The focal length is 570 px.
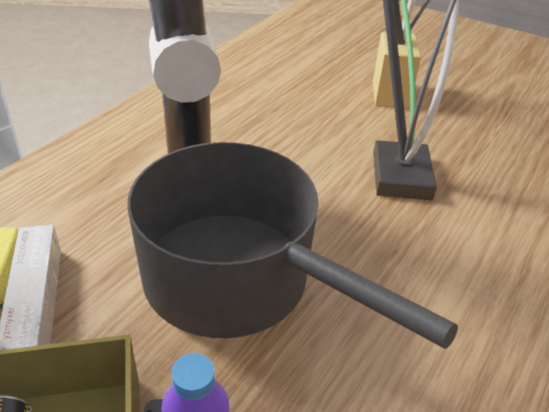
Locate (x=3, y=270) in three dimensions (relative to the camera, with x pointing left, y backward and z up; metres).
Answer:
(0.297, -0.615, -0.071)

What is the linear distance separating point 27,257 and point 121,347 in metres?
0.18

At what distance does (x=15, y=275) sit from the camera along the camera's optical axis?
0.59 metres

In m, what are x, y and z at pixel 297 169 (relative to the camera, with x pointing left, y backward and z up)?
(-0.025, -0.648, 0.041)

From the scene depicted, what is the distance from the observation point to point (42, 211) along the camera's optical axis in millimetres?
739

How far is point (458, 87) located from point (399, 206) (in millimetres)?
373

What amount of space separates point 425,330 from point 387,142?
44.0 centimetres

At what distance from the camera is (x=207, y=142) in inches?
28.54

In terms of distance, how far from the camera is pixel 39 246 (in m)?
0.63

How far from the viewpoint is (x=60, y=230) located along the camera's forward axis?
0.71 meters

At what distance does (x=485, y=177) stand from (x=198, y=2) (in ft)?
1.58

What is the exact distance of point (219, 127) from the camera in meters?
0.91

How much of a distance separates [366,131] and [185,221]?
35.0cm

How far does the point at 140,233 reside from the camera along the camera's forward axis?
1.811 ft

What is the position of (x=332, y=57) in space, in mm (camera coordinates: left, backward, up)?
(-111, -1116, 288)

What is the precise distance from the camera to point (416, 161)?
32.14 inches

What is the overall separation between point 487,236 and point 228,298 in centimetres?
36.9

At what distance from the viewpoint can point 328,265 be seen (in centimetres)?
52.0
